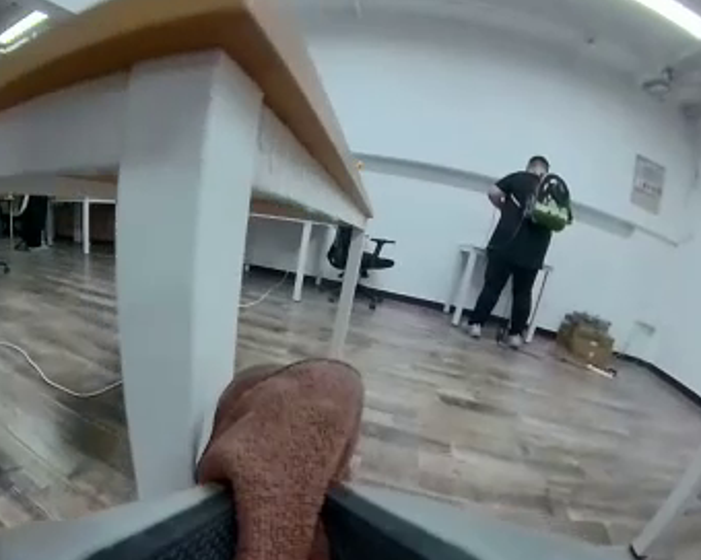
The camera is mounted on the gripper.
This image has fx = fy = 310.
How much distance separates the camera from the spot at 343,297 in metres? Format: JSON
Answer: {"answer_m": 1.27}
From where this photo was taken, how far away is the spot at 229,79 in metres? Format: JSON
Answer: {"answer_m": 0.12}
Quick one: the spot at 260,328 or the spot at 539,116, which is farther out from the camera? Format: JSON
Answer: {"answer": "spot at 539,116"}
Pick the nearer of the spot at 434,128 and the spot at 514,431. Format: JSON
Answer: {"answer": "spot at 514,431"}
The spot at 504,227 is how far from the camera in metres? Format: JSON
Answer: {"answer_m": 2.48}
